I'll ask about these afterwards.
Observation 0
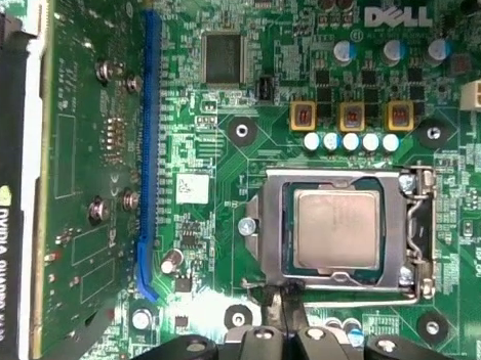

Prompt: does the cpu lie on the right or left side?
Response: Right

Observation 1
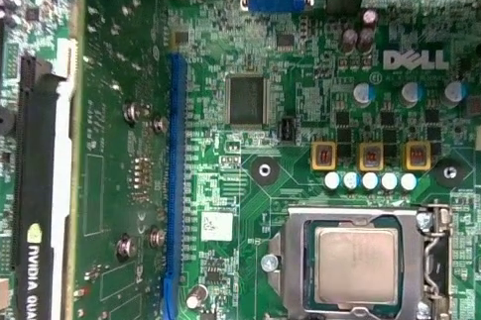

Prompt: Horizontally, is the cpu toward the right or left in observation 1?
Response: Right

